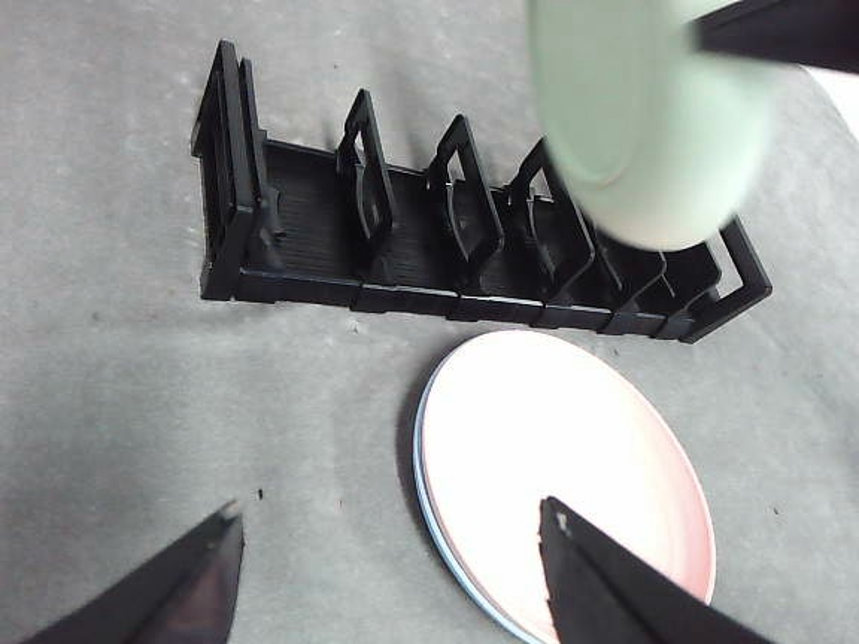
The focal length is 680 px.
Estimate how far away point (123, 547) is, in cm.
29.9
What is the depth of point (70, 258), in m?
0.354
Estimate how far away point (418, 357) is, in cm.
42.5
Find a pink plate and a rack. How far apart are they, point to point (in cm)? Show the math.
Pink plate: at (525, 421), depth ≈ 43.7 cm
Rack: at (340, 227), depth ≈ 43.9 cm
Difference in the image plane ≈ 17.4 cm
Depth difference = 43.9 - 43.7 = 0.2 cm
Distance = sqrt(difference in the image plane^2 + depth difference^2) = sqrt(17.4^2 + 0.2^2) = 17.4 cm
